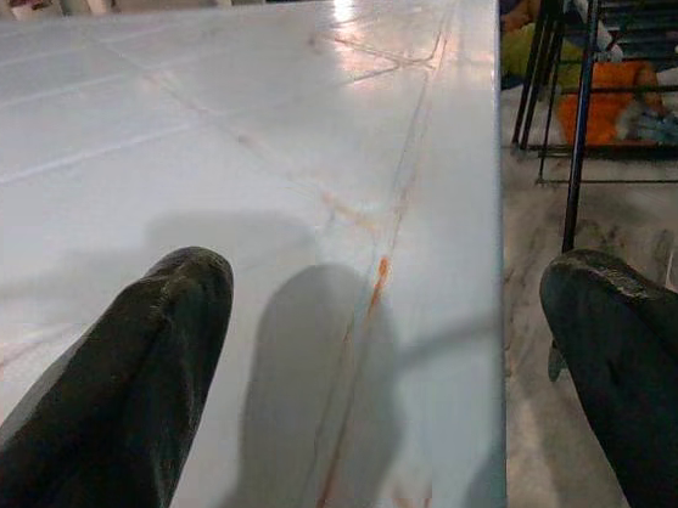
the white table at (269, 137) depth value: 0.218m
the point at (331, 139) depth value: 0.211m
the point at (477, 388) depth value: 0.108m
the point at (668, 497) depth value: 0.067m
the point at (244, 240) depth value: 0.160m
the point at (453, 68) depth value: 0.265m
